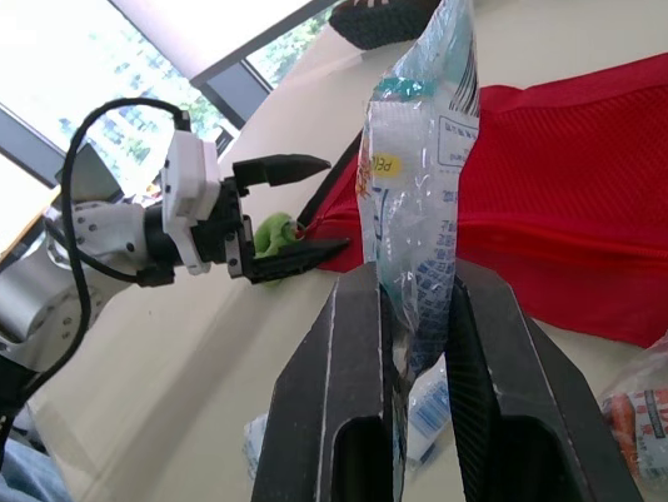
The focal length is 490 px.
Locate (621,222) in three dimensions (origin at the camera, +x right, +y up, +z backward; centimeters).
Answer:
(13.0, 1.3, -21.2)

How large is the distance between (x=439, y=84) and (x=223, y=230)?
0.289 metres

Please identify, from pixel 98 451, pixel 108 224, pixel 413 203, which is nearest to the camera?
pixel 413 203

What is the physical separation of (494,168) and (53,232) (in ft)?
0.971

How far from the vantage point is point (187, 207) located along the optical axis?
1.055 ft

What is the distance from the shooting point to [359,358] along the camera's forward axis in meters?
0.064

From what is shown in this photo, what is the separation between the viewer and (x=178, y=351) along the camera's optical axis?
18.00 inches

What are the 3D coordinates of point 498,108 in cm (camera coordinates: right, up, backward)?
(11.3, 9.8, -32.8)

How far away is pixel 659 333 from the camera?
180 mm

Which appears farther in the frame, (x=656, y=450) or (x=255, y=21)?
(x=255, y=21)

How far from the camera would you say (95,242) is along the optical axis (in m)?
0.343

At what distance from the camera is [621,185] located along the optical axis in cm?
22.5

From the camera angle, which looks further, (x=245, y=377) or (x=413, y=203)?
(x=245, y=377)

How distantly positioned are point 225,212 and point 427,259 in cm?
29.1

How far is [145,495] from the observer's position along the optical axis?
1.169 ft

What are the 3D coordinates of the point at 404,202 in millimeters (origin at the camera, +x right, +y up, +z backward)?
(11, 8, -76)

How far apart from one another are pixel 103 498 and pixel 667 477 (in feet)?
1.305

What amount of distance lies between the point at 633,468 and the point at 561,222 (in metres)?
0.113

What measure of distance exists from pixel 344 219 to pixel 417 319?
298mm

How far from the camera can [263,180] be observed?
382mm

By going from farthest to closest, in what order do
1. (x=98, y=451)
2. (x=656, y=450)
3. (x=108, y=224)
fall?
1. (x=98, y=451)
2. (x=108, y=224)
3. (x=656, y=450)

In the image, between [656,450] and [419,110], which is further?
[656,450]

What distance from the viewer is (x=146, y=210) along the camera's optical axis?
368mm
